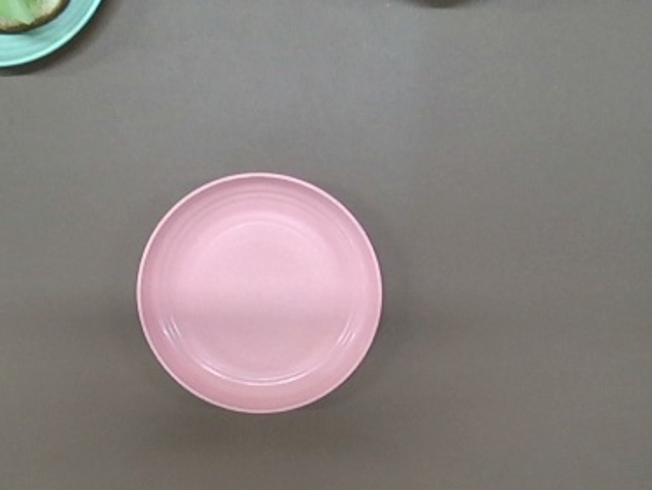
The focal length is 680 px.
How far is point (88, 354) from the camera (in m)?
0.584
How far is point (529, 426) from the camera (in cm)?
59.8
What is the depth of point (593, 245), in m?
0.558
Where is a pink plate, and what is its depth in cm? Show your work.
Pixel: (258, 290)
Edges: (174, 207), (344, 377)
Apparent size = √((344 − 174)² + (377 − 207)²) = 240 px
Real size ≈ 19.5 cm
Depth = focal length × real size ÷ apparent size = 680 × 19.5 ÷ 240 = 55.2 cm
